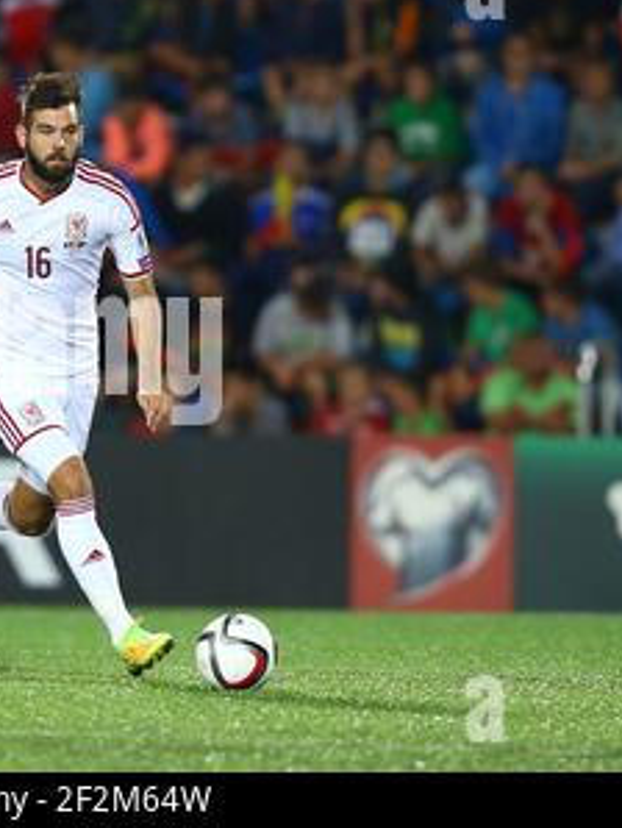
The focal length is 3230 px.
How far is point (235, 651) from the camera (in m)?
11.461
